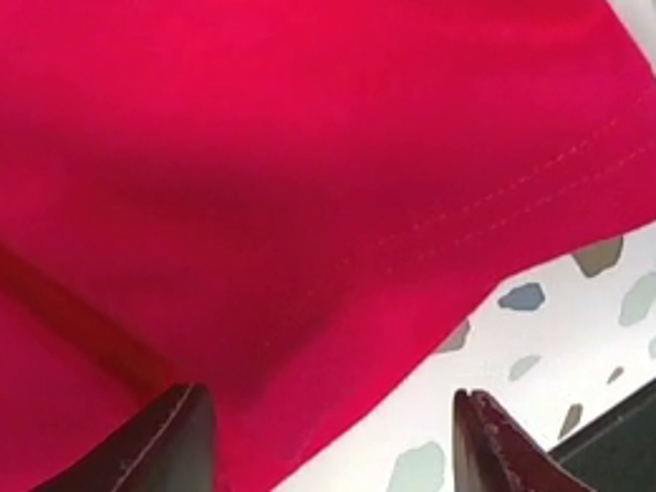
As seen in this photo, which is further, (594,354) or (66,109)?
(594,354)

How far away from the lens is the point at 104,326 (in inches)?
6.20

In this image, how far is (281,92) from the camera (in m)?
0.151

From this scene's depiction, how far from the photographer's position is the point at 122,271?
154mm

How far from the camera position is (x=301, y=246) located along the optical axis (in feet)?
0.534

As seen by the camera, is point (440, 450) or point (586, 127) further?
point (440, 450)

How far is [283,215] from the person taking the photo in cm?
15.9

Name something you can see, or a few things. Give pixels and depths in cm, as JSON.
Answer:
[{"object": "red t-shirt", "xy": [66, 8], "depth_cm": 13.6}]

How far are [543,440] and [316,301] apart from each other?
3.46 inches

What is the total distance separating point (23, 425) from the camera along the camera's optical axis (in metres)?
0.159

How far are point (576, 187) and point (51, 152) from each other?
8.6 centimetres

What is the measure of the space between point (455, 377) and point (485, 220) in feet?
0.167

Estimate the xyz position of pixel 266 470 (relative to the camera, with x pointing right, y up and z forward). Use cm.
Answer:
(-1.1, -4.2, 18.7)

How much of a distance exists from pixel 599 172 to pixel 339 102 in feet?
0.157

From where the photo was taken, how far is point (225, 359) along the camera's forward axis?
0.167 meters

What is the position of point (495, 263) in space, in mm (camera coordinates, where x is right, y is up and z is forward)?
(30, -3, 176)

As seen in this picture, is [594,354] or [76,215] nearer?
[76,215]

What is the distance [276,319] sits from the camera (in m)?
0.167
